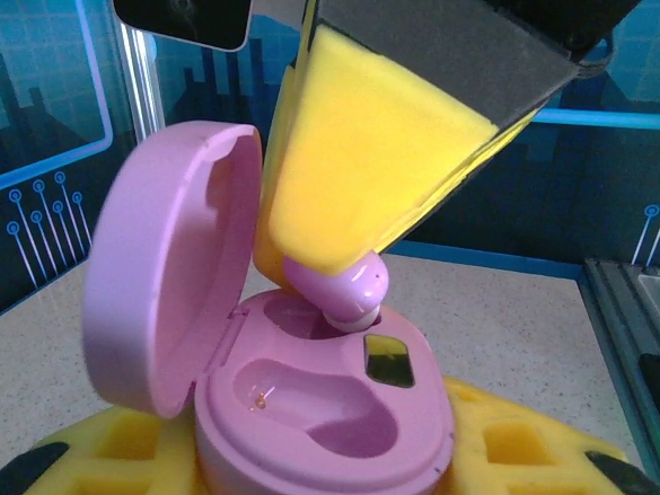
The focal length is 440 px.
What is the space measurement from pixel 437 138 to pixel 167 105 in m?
0.778

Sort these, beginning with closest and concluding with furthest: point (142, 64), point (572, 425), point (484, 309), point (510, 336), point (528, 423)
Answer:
point (528, 423) → point (572, 425) → point (510, 336) → point (484, 309) → point (142, 64)

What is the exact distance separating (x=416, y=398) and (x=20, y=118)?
67.0 centimetres

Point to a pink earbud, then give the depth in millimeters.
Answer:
[346, 292], 78 millimeters

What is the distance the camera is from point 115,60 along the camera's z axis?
68.6 cm

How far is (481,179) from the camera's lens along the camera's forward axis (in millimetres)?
652

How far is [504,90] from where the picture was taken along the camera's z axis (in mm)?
75

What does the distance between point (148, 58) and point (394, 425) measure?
78.8 centimetres

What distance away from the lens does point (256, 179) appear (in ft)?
0.278

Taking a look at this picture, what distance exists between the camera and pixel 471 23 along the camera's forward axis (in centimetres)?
8.1

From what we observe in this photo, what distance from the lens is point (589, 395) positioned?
1.417ft

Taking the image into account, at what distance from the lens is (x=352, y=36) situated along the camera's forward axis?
70 mm

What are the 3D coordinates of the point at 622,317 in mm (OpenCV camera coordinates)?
(352, 84, 535)

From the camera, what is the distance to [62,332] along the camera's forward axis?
51.2cm

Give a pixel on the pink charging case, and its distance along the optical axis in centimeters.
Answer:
[330, 416], 6.6 centimeters

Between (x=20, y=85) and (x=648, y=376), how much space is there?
2.630 ft

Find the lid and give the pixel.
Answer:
[166,270]

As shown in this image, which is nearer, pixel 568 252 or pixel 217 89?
pixel 568 252

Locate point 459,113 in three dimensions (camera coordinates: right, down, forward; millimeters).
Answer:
(20, -21, 69)

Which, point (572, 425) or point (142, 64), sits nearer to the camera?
point (572, 425)
